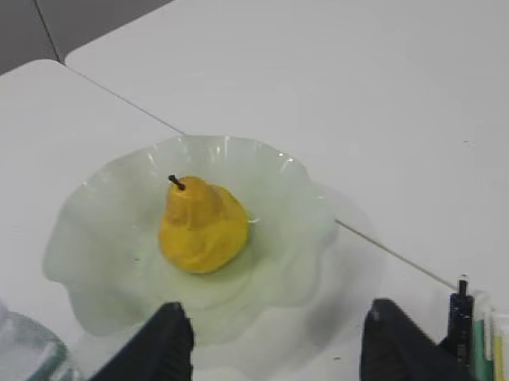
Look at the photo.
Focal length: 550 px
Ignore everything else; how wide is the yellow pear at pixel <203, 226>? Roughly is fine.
3 inches.
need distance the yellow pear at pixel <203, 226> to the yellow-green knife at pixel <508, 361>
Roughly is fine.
9 inches.
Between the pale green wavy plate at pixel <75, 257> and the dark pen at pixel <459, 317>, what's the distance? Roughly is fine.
12 inches.
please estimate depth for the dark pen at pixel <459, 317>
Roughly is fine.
11 inches.
